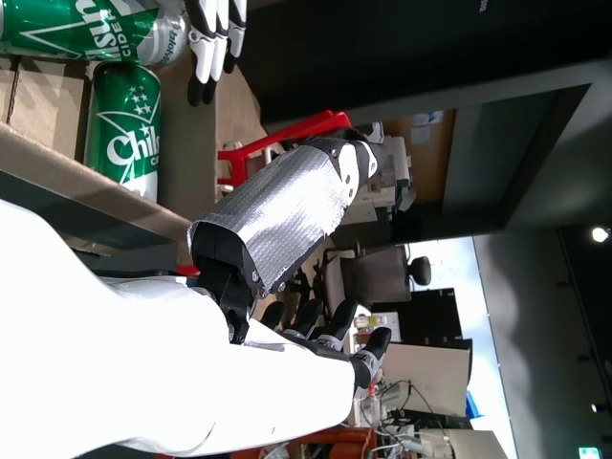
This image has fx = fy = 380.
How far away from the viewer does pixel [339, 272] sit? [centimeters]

295.1

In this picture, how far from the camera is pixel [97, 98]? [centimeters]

27.0

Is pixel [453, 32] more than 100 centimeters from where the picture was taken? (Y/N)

Y.

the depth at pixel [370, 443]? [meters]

1.172

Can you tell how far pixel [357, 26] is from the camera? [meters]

2.306

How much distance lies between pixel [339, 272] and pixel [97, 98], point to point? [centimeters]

274.2

